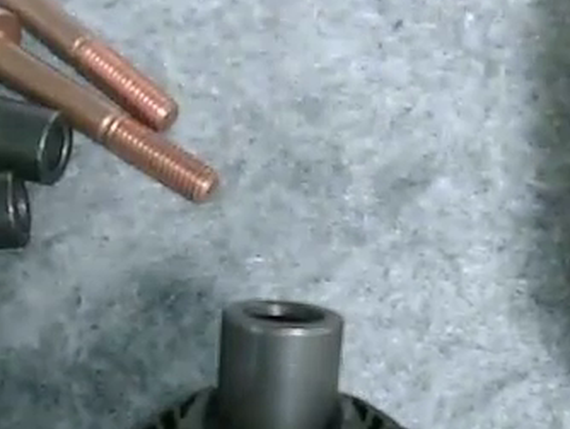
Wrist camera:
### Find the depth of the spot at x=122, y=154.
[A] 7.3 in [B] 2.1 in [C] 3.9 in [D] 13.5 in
[A] 7.3 in

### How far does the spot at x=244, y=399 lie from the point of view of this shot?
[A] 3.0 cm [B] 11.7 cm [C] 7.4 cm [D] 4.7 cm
[B] 11.7 cm

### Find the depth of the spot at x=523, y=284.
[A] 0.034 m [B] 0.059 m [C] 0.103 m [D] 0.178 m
[D] 0.178 m

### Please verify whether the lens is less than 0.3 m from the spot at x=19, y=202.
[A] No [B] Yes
[B] Yes

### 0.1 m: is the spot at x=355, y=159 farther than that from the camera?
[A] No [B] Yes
[B] Yes

